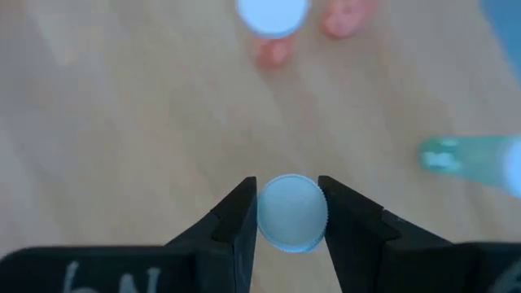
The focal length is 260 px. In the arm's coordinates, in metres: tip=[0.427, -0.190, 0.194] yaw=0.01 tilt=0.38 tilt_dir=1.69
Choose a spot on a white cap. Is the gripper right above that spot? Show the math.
White cap: pixel (273, 17)
Going straight down, the gripper lands at: (283, 190)
Error right in the image ≈ -0.004 m
Error up in the image ≈ 0.067 m
Image right, in the arm's axes = (cos(yaw), sin(yaw)) = (cos(0.01), sin(0.01)) = (1.000, 0.010)
Image up, in the arm's axes = (-sin(yaw), cos(yaw)) = (-0.010, 1.000)
Move = error right · image right + error up · image up = -0.004 · (1.000, 0.010) + 0.067 · (-0.010, 1.000) = (-0.005, 0.067) m
New position = tip + move = (0.427, -0.190) + (-0.005, 0.067) = (0.422, -0.123) m
Distance to move = √((-0.005)² + 0.067²) = 0.067 m
Lined up (within 0.02 m)? 0.067 ≥ 0.02, so no
